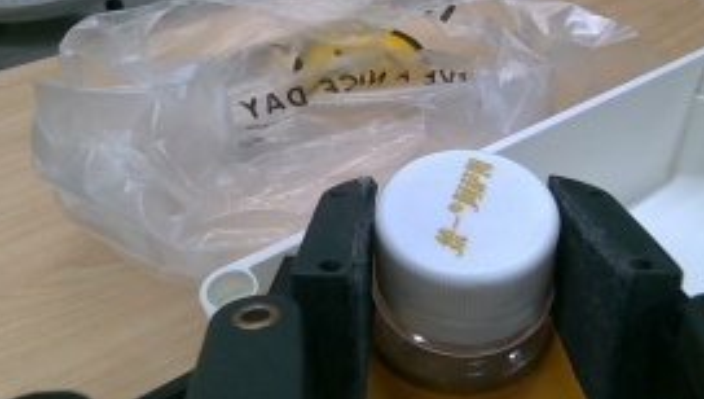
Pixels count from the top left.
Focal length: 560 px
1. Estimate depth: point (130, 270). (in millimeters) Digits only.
306
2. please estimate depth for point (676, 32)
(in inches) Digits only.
17.9
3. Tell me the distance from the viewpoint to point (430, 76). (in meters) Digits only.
0.386
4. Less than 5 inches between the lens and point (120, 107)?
no
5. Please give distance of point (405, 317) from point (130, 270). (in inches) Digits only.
9.9
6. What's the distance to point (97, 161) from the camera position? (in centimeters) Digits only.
24.5
